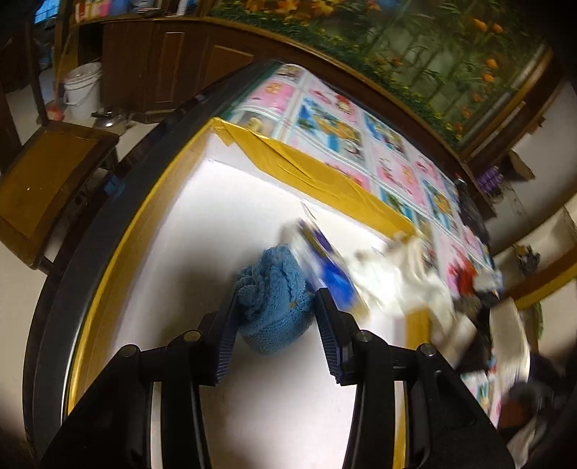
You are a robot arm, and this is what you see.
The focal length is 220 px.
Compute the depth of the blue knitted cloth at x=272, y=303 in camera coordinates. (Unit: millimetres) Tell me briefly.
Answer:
It's 103mm away.
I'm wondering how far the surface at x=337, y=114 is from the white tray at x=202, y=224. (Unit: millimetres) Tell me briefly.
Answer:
Best guess: 349mm.
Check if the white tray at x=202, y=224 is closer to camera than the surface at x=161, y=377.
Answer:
No
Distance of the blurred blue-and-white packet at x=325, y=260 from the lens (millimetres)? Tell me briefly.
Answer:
Roughly 137mm from the viewpoint.
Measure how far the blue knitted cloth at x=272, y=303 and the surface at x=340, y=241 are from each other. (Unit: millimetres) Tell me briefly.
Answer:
roughly 110mm
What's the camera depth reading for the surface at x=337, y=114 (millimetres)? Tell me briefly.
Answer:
The surface at x=337, y=114 sits about 362mm away.
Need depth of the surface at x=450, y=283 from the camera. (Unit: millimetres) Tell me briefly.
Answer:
It's 266mm away.
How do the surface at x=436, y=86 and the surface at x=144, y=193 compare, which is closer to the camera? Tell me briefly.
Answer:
That's the surface at x=144, y=193.
